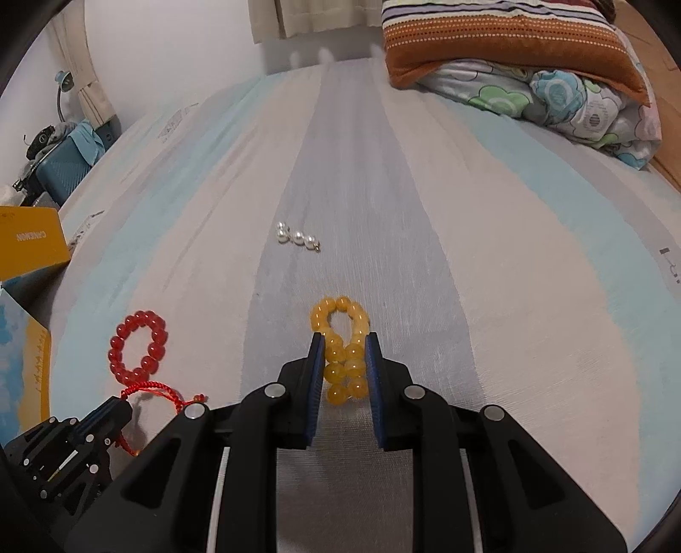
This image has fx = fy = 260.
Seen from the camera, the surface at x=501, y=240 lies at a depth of 7.9 in.
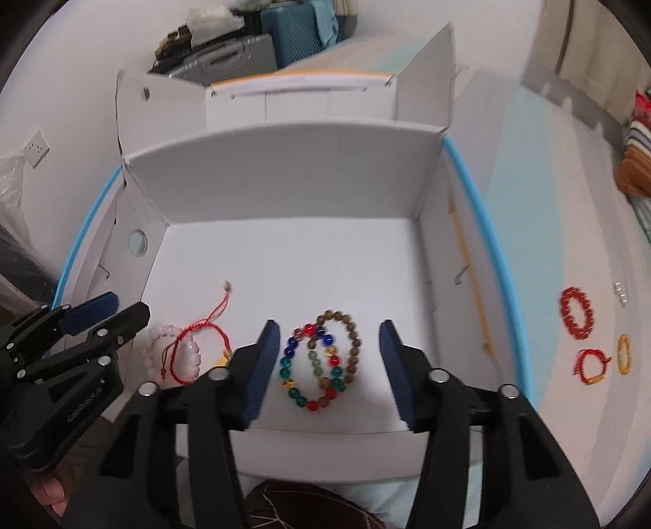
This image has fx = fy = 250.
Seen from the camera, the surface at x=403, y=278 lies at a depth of 9.5 in.
